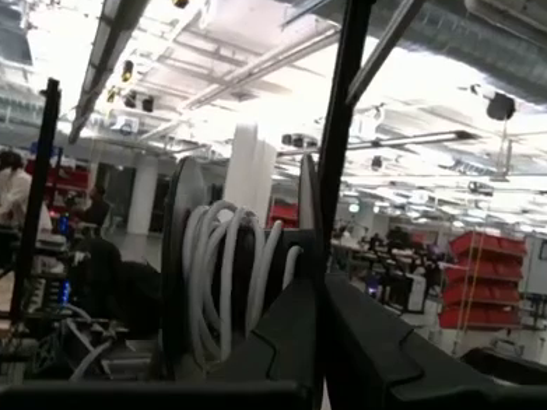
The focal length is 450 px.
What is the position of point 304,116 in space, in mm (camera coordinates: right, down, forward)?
(373, -1070, 5545)

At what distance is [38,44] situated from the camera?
4663 millimetres

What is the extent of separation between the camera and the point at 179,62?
5.151 meters

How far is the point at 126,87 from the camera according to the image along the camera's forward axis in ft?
18.884

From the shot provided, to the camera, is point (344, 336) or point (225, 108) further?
point (225, 108)

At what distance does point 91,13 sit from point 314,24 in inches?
77.65

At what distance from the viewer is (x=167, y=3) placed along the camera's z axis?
3.689 metres

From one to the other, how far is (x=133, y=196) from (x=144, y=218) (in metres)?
0.323

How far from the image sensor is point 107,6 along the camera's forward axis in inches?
101.58

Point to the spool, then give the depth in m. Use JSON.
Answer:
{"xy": [221, 288], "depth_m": 0.111}

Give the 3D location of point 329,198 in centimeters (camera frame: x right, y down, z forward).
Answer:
(9.0, -1.1, 73.0)

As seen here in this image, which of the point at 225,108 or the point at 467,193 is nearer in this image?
the point at 467,193

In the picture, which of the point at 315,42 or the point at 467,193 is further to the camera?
the point at 467,193

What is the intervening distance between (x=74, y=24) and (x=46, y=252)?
92.86 inches

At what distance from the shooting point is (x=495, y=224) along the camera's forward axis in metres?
4.959

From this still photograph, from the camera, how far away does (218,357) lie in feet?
0.367

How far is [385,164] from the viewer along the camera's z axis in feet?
18.469

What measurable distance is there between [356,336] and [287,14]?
11.880 feet
